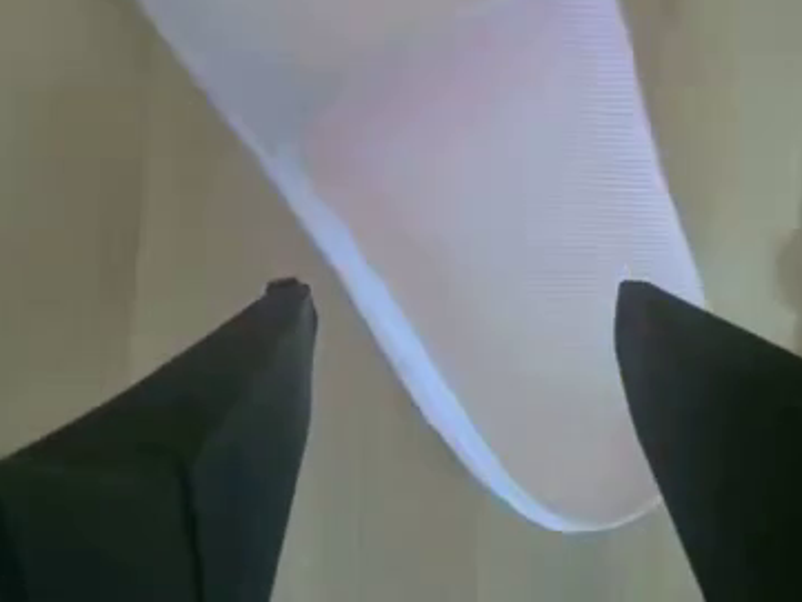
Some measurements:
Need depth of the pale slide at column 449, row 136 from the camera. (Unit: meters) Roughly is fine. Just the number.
0.18
